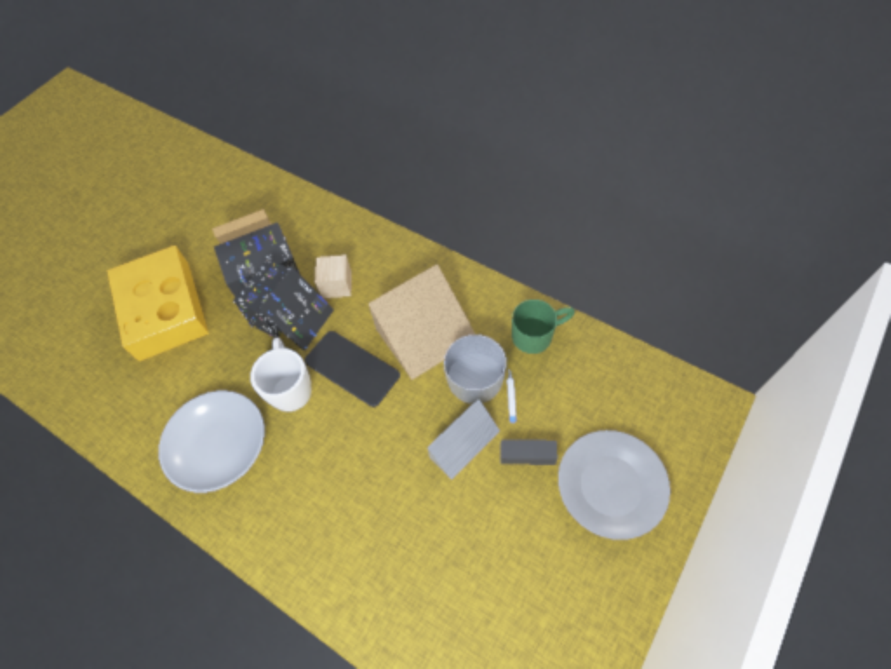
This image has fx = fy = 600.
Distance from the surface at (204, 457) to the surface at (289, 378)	180 millimetres
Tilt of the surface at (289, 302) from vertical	33 deg
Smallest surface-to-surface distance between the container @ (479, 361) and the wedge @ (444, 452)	11 millimetres
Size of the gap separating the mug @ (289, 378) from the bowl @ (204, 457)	19 millimetres
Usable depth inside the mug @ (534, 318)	55 millimetres
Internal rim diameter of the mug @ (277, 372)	75 millimetres
